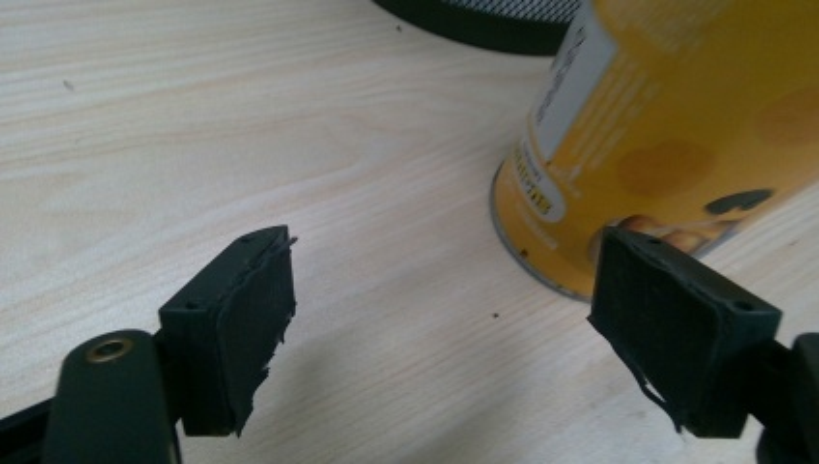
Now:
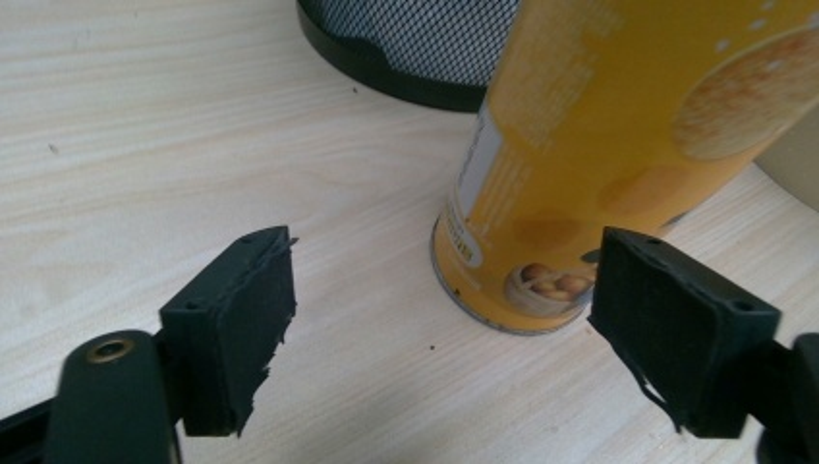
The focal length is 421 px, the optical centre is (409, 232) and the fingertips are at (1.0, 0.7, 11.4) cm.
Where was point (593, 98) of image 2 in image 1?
out of view
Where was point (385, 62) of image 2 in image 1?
out of view
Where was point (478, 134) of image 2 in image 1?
[573, 50]
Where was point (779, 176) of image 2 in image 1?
out of view
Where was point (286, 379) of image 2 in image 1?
[329, 347]
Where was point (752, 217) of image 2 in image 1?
out of view
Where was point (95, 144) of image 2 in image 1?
[113, 81]
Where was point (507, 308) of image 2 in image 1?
[587, 271]
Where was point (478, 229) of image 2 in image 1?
[563, 173]
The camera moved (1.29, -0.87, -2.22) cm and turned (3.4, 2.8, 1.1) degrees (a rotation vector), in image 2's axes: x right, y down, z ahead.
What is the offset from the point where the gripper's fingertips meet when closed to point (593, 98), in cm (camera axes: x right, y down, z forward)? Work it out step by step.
Same point in image 1: out of view, so can't triangulate
Estimated depth ≈ 8.7 cm
Right of the camera = (x - centre x) · depth / focal length = (593 - 409) · 8.7 / 421 = 3.8 cm
Down from the camera = (y - centre y) · depth / focal length = (98 - 232) · 8.7 / 421 = -2.8 cm
Offset = (right, down, depth) - fingertips = (3.8, -2.8, 8.7) - (1.0, 0.7, 11.4) = (2.8, -3.5, -2.7) cm
Between the fingers? no
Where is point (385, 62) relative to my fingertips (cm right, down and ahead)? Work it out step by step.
Same point in image 1: out of view, so can't triangulate
Estimated depth ≈ 21.9 cm
Right of the camera = (x - centre x) · depth / focal length = (385 - 409) · 21.9 / 421 = -1.2 cm
Down from the camera = (y - centre y) · depth / focal length = (62 - 232) · 21.9 / 421 = -8.8 cm
Offset = (right, down, depth) - fingertips = (-1.2, -8.8, 21.9) - (1.0, 0.7, 11.4) = (-2.2, -9.5, 10.5) cm
Between the fingers? no
